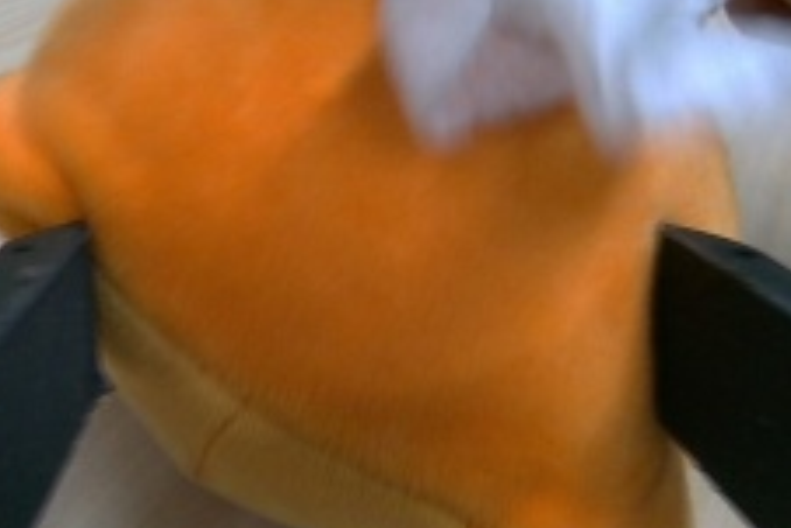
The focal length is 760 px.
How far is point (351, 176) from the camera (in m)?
0.098
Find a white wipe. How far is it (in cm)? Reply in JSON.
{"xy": [530, 26], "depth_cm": 8.9}
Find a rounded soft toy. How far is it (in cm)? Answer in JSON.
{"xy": [376, 291], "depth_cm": 9.7}
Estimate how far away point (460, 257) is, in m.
0.096
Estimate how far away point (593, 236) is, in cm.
9.1
